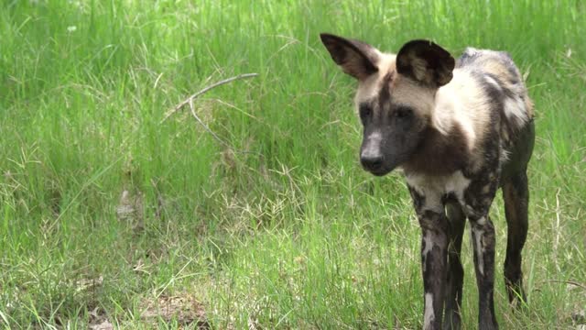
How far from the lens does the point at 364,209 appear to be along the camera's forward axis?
1124 cm

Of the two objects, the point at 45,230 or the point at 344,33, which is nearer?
the point at 45,230

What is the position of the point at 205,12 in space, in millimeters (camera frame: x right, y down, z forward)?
(-553, -963, 14180)

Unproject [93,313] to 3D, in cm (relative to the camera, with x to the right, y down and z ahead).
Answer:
(-88, 65, 991)

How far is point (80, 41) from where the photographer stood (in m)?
13.7

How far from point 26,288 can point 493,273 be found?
241 cm

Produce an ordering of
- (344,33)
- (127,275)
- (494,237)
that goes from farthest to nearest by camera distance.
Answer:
(344,33) → (127,275) → (494,237)

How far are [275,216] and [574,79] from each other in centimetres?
249

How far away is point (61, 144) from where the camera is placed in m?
11.8

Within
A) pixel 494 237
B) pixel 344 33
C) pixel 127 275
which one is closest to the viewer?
pixel 494 237

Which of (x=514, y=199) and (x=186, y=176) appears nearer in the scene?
(x=514, y=199)

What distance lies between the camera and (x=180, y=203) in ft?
37.8

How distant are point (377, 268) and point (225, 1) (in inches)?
203

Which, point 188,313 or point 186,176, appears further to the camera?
point 186,176

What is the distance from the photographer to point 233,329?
9336 millimetres

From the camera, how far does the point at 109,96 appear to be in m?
12.7

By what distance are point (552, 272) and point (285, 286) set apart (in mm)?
1153

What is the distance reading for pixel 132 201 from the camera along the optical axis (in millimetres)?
11680

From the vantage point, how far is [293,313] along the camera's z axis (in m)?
9.20

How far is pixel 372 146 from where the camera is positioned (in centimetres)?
779

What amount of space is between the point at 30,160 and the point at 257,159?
1.27 m

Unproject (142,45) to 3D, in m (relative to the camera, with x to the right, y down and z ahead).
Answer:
(-0.92, -0.73, 13.68)

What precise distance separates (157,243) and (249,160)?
107cm
